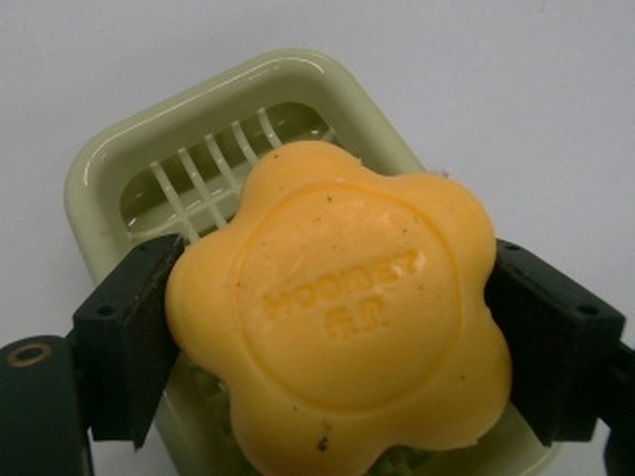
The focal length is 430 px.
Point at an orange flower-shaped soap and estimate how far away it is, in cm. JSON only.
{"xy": [328, 312], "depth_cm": 6.6}
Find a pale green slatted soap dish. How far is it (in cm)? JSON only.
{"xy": [159, 171], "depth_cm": 12.5}
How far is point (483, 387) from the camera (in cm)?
6.9
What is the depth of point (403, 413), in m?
0.07
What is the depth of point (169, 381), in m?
0.09
